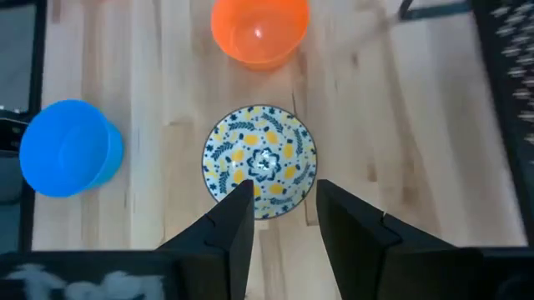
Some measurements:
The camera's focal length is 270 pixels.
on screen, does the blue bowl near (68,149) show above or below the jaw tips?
above
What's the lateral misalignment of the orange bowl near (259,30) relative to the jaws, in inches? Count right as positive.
-0.7
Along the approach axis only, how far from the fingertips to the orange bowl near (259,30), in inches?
11.8
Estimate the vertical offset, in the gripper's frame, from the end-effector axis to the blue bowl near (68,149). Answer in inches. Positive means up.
-2.9
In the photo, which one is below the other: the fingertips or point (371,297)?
point (371,297)
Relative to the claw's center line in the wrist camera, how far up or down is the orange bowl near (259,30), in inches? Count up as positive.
+3.0
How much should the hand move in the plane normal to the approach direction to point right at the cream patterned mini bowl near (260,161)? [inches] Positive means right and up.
[-0.7, -2.8]
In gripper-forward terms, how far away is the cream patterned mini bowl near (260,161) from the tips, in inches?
7.9
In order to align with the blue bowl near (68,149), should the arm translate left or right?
left
